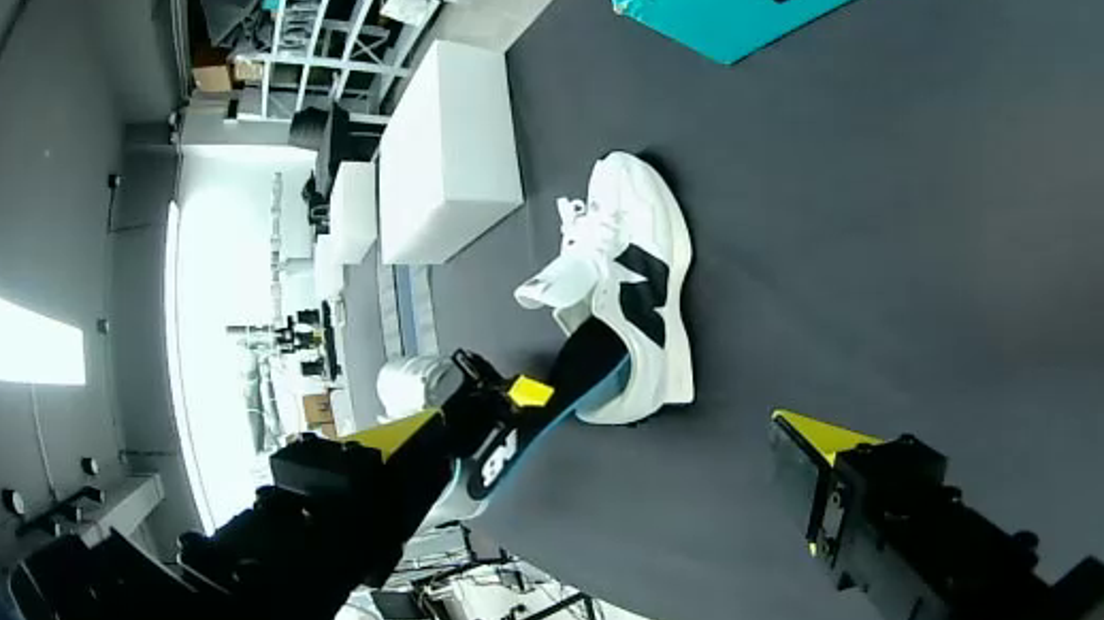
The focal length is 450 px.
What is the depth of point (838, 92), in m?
0.34
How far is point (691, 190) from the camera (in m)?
0.46
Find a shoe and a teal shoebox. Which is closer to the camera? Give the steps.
Shoe: at (617, 273), depth ≈ 43.3 cm
Teal shoebox: at (708, 3), depth ≈ 31.8 cm
Compare the depths: 31.8 < 43.3
Answer: teal shoebox
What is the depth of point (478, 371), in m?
0.45
